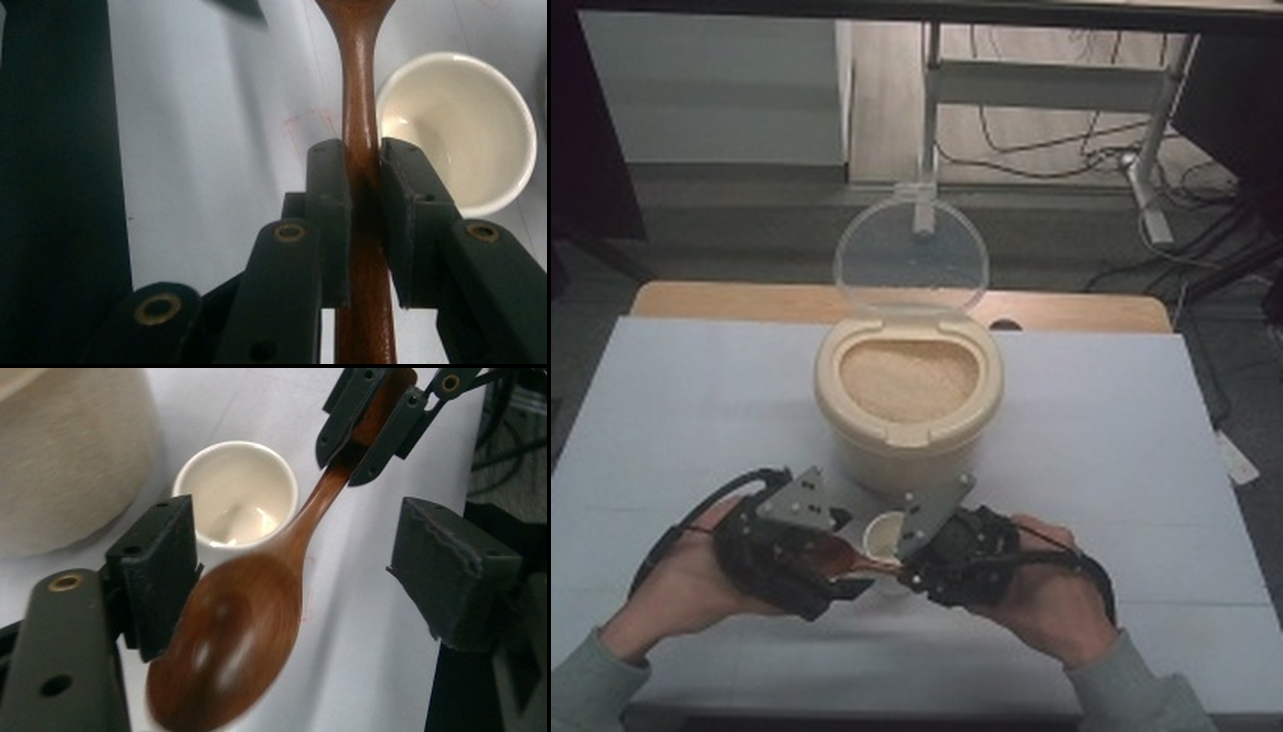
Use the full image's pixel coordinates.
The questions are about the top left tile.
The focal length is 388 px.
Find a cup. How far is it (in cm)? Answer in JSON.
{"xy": [459, 127], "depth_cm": 18.4}
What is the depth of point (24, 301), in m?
0.230
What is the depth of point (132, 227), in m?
0.186
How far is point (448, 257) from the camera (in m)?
0.070
